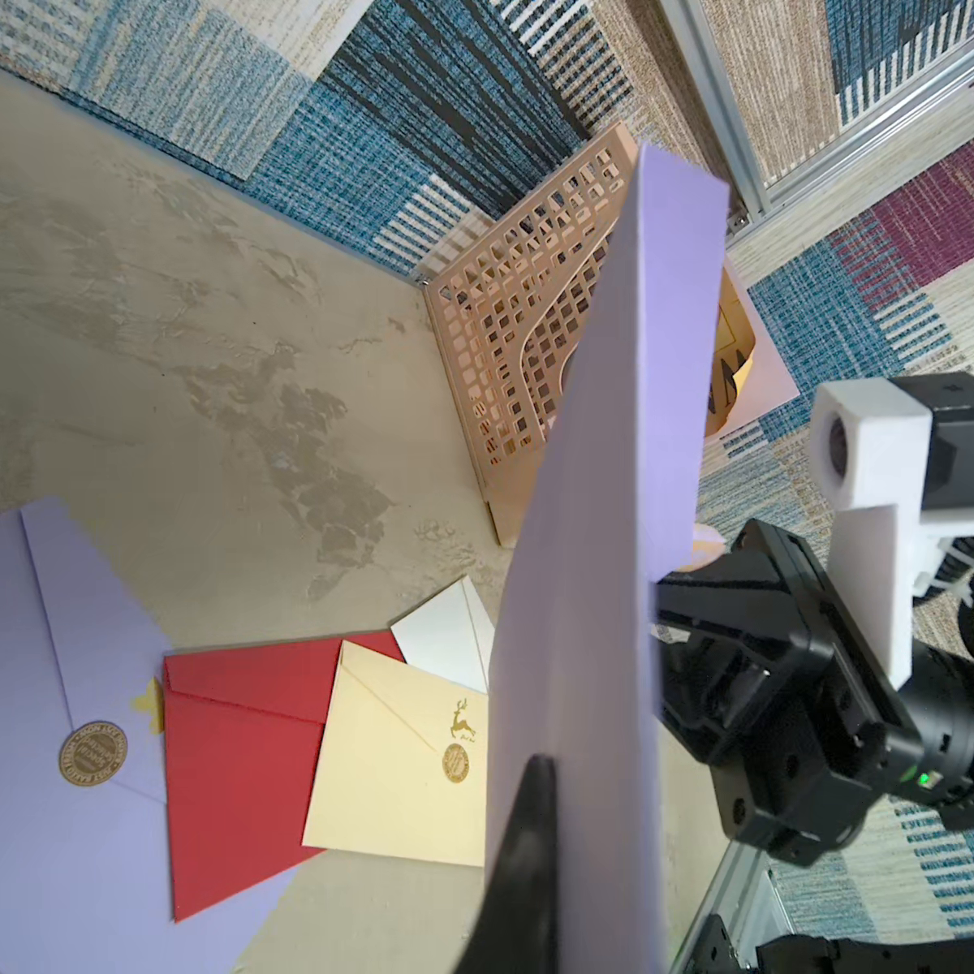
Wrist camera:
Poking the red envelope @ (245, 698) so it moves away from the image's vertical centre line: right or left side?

Right

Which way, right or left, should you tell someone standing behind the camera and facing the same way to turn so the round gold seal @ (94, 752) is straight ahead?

Left

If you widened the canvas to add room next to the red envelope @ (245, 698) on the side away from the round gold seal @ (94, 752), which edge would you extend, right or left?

Right

